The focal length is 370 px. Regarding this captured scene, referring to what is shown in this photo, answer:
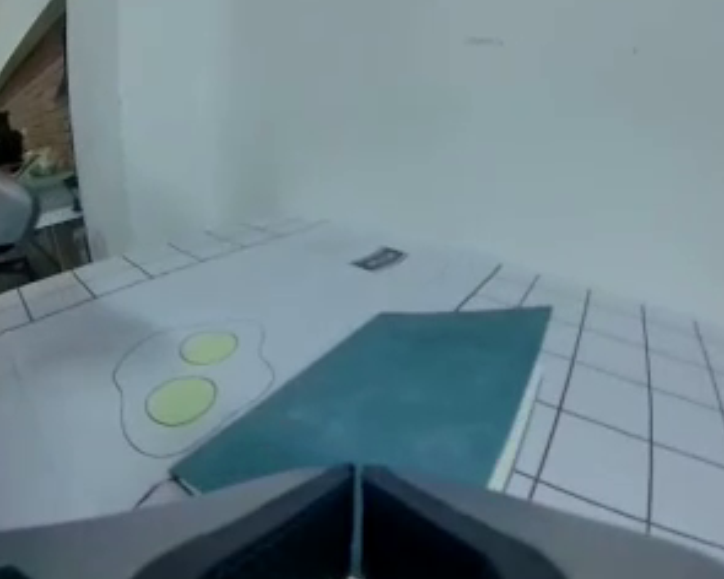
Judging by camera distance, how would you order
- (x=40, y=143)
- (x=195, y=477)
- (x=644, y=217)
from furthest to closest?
(x=40, y=143)
(x=644, y=217)
(x=195, y=477)

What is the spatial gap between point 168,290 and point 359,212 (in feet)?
1.07

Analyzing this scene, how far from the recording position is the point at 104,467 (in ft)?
0.56

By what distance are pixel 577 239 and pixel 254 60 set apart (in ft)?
2.03

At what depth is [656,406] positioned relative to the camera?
230 millimetres

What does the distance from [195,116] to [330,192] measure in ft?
1.17

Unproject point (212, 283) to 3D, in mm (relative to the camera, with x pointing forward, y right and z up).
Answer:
(387, -163, 6)

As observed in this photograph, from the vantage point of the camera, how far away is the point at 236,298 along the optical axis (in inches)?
14.21

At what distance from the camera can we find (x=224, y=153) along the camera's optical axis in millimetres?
736

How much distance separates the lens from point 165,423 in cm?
20.7

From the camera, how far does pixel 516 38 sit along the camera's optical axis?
0.37 metres

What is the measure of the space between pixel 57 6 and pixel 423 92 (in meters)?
1.44

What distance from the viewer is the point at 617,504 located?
0.533 ft

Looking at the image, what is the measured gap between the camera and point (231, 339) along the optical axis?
29.4 centimetres

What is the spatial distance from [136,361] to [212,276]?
0.16 m

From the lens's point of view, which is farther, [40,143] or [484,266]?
[40,143]

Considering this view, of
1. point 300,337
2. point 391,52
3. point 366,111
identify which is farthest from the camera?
point 366,111

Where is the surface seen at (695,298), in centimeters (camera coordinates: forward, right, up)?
(35.1, 39.4, -1.2)

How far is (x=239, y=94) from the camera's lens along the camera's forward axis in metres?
0.66

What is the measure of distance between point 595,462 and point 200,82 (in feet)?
2.79

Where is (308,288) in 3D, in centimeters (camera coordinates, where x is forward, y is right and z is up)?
(38.7, -5.7, 0.1)
